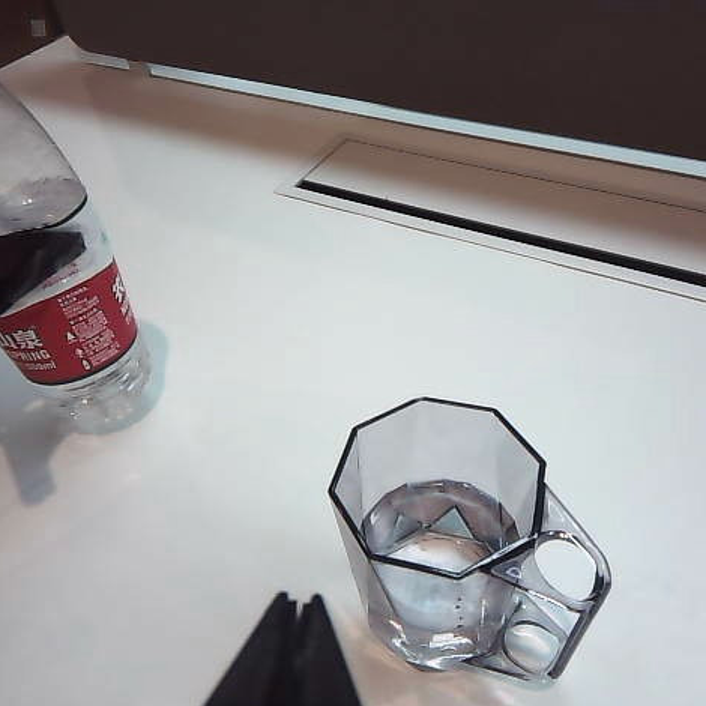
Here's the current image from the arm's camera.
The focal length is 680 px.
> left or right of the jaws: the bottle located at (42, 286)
left
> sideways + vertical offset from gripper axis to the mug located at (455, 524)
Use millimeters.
49 right, then 161 down
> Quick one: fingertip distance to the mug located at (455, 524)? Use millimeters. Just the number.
246
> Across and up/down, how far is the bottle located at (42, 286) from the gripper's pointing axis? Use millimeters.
151 left, then 61 down
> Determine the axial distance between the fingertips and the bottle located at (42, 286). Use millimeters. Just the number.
234
